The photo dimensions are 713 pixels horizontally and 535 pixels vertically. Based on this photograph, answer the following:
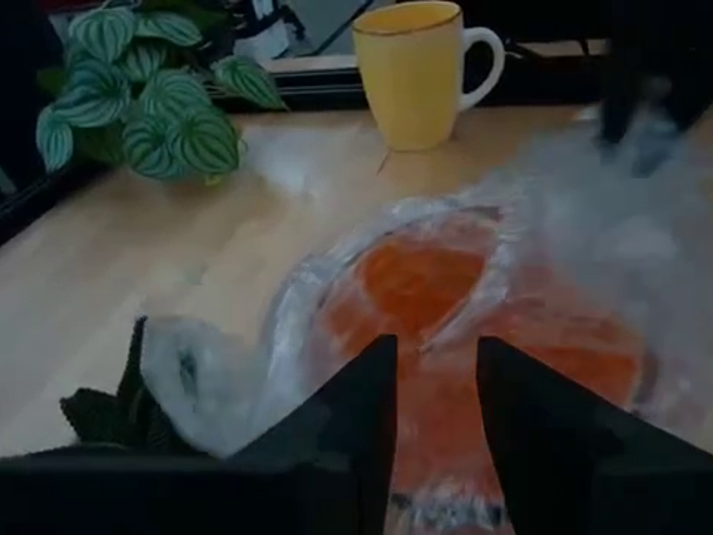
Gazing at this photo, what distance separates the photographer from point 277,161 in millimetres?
461

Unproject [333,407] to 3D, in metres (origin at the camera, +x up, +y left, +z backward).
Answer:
(-0.020, 0.003, -0.070)

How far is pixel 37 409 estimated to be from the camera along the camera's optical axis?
27.6 centimetres

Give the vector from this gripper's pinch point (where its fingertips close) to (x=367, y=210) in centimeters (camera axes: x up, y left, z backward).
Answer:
(6.3, 0.9, -25.9)

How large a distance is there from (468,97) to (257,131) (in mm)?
230

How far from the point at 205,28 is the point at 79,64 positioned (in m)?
0.11

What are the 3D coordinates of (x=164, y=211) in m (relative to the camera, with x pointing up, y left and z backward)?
(0.048, 0.164, -0.424)

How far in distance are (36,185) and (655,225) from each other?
1.705 ft

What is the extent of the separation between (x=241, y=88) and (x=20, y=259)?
0.23 metres

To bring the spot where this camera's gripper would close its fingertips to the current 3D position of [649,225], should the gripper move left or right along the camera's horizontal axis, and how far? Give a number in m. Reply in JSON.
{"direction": "right", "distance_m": 0.170}

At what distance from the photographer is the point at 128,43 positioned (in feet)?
1.38

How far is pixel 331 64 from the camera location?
1.896 ft

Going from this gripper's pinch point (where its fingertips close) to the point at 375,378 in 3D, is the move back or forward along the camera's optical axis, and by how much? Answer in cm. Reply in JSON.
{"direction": "back", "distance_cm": 2.7}

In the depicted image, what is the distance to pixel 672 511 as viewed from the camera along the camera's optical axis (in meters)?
0.04

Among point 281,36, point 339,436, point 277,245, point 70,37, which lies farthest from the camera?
point 281,36

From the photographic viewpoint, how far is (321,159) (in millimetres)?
447

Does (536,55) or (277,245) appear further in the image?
(536,55)

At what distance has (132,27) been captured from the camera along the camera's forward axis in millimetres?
422

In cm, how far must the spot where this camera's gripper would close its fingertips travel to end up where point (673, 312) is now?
19.9

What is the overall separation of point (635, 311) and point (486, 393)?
7.66 inches

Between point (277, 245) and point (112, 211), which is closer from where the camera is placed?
point (277, 245)

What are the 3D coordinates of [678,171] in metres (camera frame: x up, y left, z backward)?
(0.070, -0.234, -0.332)

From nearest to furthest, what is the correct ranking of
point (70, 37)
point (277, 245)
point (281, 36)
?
point (277, 245), point (70, 37), point (281, 36)

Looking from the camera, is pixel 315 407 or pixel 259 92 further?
pixel 259 92

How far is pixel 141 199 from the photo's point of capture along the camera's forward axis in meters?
0.45

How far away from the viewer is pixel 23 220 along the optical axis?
0.45 meters

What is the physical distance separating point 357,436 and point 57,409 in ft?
0.90
